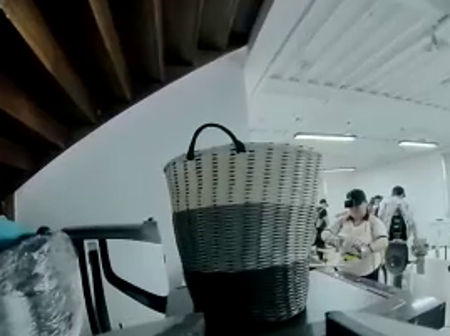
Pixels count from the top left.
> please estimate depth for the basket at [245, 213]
549 millimeters
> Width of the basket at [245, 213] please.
357 millimeters
